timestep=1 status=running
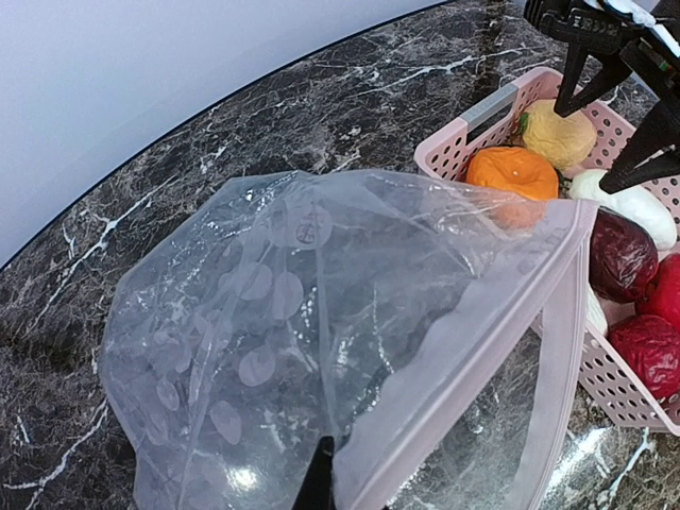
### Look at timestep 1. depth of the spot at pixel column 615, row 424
about 21.8 centimetres

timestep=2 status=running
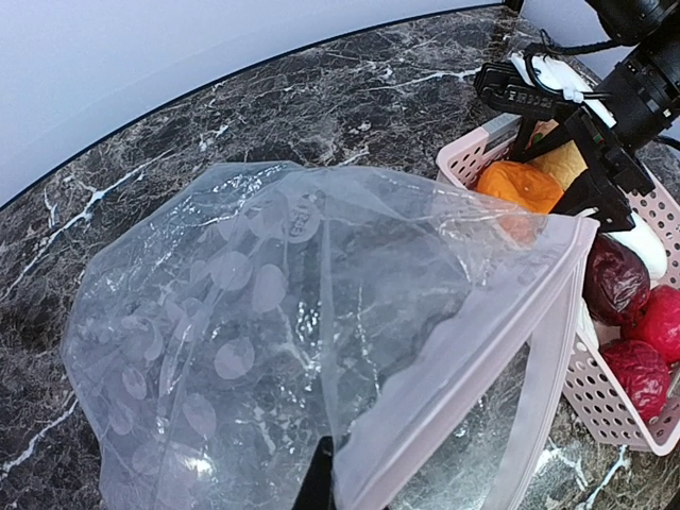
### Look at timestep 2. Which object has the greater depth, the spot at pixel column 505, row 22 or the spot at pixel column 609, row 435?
the spot at pixel column 505, row 22

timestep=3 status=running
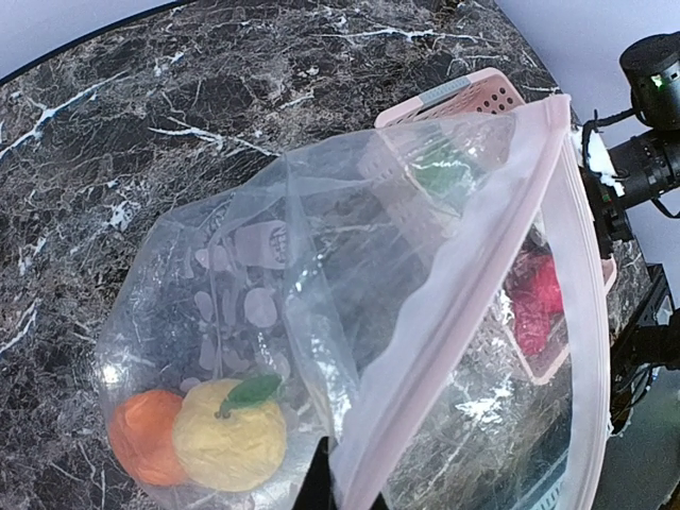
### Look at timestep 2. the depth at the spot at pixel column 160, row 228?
about 32.1 centimetres

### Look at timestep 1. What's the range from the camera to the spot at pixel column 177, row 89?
about 42.3 centimetres

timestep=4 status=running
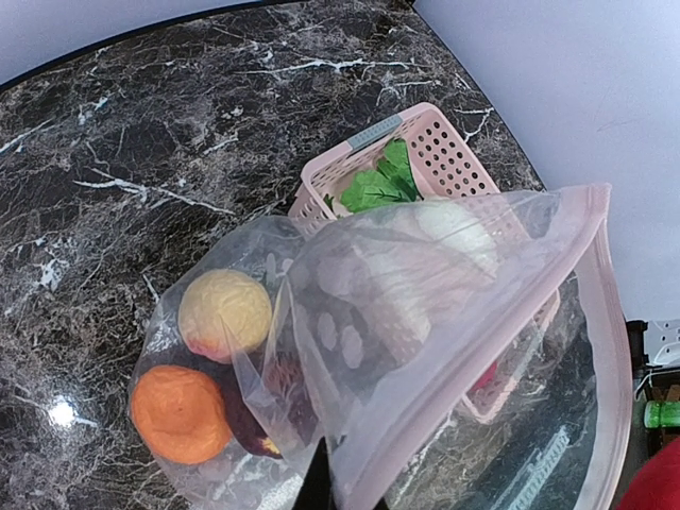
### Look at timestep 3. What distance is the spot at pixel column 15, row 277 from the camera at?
about 26.1 centimetres

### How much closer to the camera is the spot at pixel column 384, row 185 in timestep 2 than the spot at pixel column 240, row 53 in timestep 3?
7.2 centimetres

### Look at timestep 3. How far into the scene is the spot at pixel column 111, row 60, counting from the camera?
about 32.4 centimetres

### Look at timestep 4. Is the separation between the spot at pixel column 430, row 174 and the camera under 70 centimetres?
yes

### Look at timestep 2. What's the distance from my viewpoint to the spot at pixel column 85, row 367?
about 26.4 centimetres

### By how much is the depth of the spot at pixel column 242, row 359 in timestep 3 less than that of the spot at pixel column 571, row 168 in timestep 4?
29.8 centimetres

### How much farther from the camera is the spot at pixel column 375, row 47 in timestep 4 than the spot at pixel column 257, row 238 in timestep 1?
21.3 centimetres

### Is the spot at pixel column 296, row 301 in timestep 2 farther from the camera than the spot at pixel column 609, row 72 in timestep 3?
no

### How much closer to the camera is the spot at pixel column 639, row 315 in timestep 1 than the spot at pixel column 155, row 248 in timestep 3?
8.6 centimetres

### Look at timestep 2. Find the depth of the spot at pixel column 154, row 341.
about 26.9 centimetres

